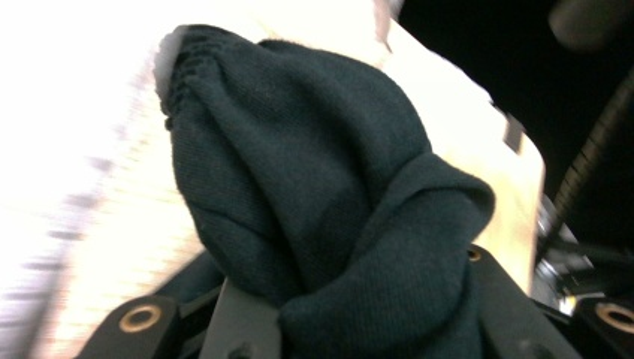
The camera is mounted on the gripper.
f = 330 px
distance from point (245,231) to point (216,145) (cm)? Use a full sentence.

From point (245,231) to point (216,145) it is 2.1 centimetres.

Tell which is farther away: point (24,166) or point (245,231). Use a full sentence.

Of the two, point (24,166) and point (245,231), the farther is point (24,166).

Point (263,172) and point (205,150): distance (cm)? Use a full sentence.

From point (263,172) to point (205,150) it is 1.5 centimetres.

